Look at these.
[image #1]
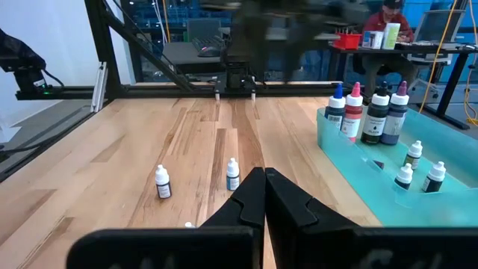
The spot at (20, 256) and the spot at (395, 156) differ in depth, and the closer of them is the spot at (20, 256).
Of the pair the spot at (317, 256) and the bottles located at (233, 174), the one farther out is the bottles located at (233, 174).
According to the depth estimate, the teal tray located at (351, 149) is 14 inches from the camera.
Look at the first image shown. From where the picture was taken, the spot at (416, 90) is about 132 inches away.
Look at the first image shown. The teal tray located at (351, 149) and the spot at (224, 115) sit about 13 inches from each other.
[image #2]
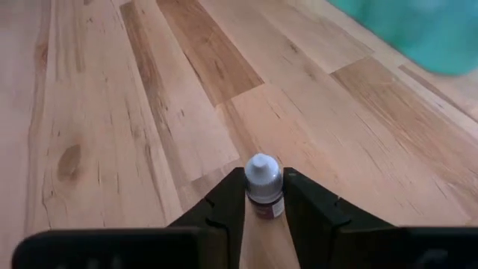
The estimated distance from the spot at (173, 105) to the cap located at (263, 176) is 5 inches.
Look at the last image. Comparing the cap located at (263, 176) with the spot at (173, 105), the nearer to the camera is the cap located at (263, 176).
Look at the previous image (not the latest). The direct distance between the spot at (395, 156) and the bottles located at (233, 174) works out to 12 inches.
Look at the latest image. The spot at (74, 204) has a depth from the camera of 6 inches.
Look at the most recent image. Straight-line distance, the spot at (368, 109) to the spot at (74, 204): 8 inches.
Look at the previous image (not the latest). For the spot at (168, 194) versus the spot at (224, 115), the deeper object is the spot at (224, 115).
